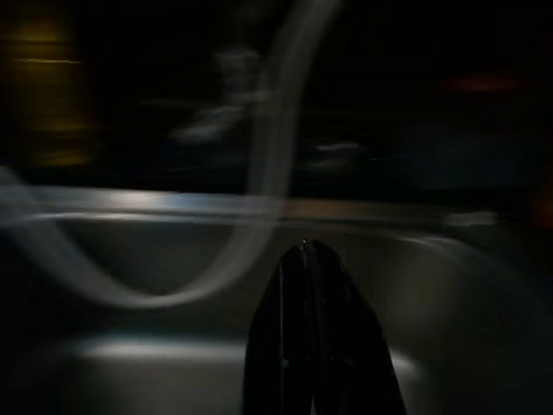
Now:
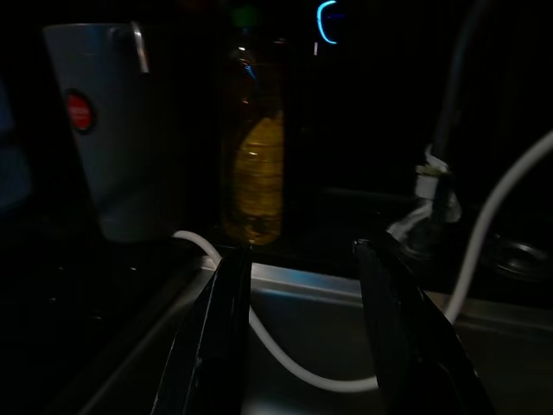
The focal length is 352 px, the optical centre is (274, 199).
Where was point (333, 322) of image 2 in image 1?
[147, 237]
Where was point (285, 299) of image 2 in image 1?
[93, 220]
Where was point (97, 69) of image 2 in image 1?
out of view
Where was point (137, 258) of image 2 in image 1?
out of view
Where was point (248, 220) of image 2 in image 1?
[45, 138]
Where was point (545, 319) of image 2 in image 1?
[338, 209]
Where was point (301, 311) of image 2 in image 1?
[113, 231]
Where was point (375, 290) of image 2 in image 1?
on the gripper
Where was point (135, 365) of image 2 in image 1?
out of view
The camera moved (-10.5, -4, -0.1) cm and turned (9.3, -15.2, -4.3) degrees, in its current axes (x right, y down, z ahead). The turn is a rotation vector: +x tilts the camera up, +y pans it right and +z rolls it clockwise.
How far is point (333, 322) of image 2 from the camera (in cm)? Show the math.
In image 1: (147, 237)
Lens distortion: small
With the camera's turn undone = (147, 237) rotated by (-9.3, 15.2, 4.3) degrees = (239, 287)
Parallax in x = 239 - 333 = -94 px
Pixels from centre = 239 - 274 = -35 px
Depth = (focal length · move right - pixels from centre · move ahead) / parallax = (352 · (-10.5) - (-35) · (-0.1)) / (-94) = (-3696 - 3.5) / (-94) = -3699.5 / (-94) = 39.4 cm
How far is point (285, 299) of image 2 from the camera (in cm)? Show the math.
In image 1: (93, 220)
Lens distortion: small
With the camera's turn undone = (93, 220) rotated by (-9.3, 15.2, 4.3) degrees = (194, 265)
Parallax in x = 194 - 285 = -91 px
Pixels from centre = 194 - 274 = -80 px
Depth = (focal length · move right - pixels from centre · move ahead) / parallax = (352 · (-10.5) - (-80) · (-0.1)) / (-91) = (-3696 - 8) / (-91) = -3704 / (-91) = 40.7 cm
